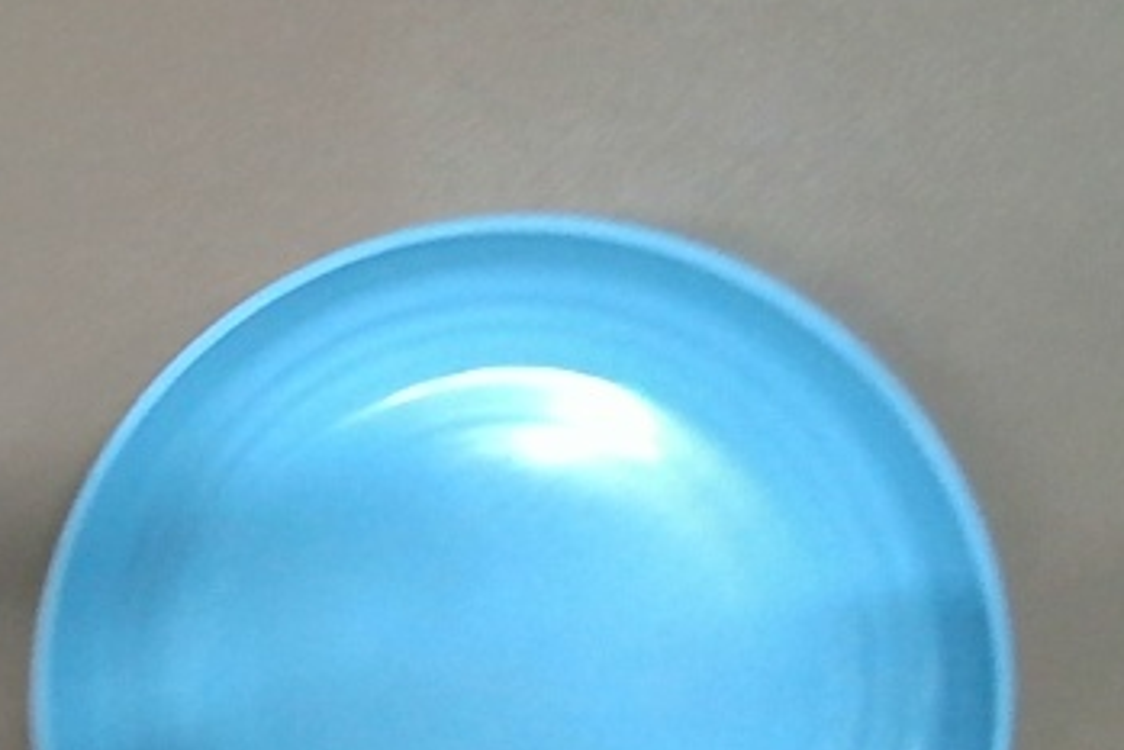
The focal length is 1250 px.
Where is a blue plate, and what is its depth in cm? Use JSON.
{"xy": [526, 545], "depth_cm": 26.7}
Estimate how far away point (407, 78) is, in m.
0.267
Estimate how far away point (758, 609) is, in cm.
26.7
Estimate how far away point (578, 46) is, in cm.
26.6
